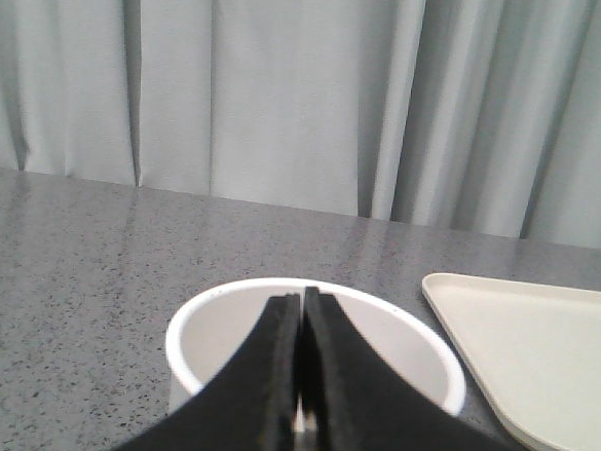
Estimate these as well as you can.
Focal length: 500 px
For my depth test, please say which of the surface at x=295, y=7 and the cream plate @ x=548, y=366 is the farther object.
surface at x=295, y=7

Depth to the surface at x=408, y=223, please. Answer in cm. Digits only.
64.4

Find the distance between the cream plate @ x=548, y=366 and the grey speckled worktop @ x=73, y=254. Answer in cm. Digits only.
36.6

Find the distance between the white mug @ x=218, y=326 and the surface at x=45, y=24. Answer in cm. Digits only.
53.2

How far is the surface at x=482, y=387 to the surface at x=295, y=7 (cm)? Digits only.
44.5

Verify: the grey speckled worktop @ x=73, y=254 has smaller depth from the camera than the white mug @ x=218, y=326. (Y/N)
N

